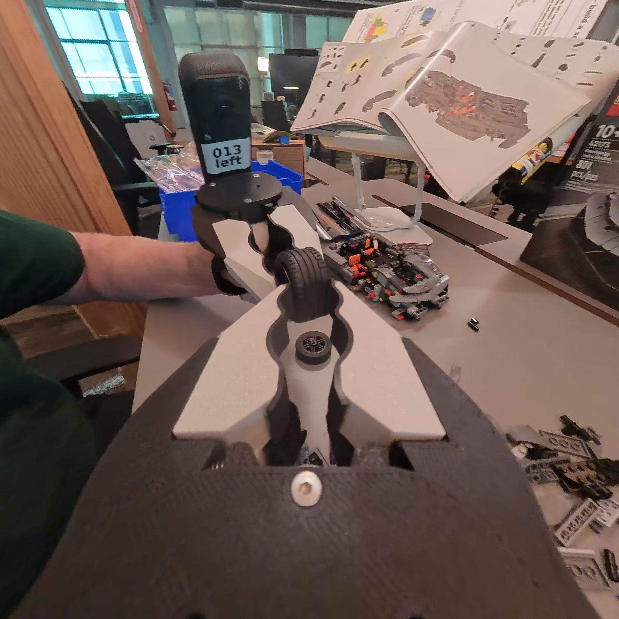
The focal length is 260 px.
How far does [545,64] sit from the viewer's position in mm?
372

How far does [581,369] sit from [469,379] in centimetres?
13.0

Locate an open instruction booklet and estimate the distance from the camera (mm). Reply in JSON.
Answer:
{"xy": [452, 90], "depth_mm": 400}

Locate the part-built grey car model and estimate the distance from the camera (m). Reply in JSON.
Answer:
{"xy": [388, 268], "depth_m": 0.390}

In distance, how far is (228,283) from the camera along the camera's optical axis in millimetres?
227

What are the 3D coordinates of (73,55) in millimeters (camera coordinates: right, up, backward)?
(-3888, 4169, -4270)

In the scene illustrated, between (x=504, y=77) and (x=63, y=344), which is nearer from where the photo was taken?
(x=504, y=77)

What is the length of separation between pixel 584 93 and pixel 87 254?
0.698 m

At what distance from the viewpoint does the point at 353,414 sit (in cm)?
6.9

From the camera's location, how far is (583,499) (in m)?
0.195

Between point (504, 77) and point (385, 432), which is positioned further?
point (504, 77)

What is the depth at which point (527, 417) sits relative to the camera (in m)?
0.246

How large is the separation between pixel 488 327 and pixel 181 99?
6465mm

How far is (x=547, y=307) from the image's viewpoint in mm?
371

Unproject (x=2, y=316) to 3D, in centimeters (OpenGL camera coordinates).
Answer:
(-34.2, -0.8, -28.9)

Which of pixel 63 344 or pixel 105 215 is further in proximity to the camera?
pixel 63 344

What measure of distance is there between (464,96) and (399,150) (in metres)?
0.109

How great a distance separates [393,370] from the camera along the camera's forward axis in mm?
81

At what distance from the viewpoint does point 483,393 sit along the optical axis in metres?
0.268

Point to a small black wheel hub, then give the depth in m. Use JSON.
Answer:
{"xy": [313, 346], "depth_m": 0.303}
